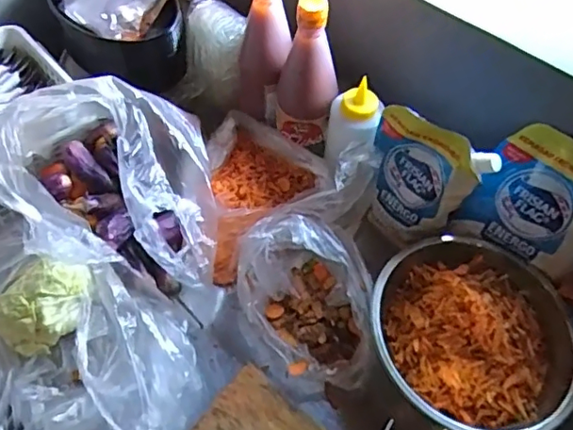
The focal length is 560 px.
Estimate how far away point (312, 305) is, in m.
0.52
